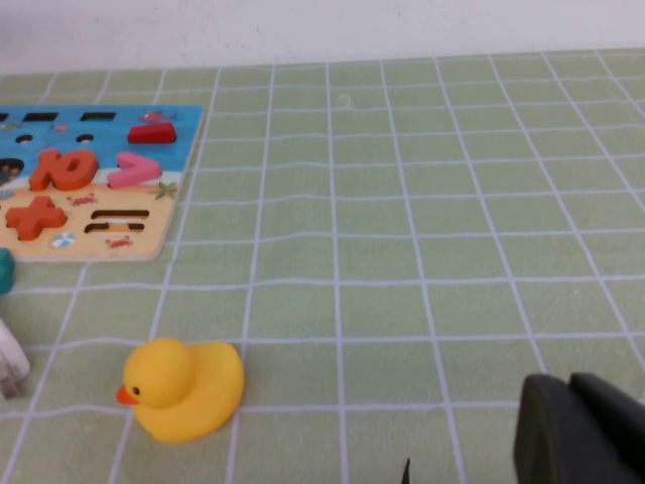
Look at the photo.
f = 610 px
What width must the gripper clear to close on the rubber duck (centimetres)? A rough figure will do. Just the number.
6
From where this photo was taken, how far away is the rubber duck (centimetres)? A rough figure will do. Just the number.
28
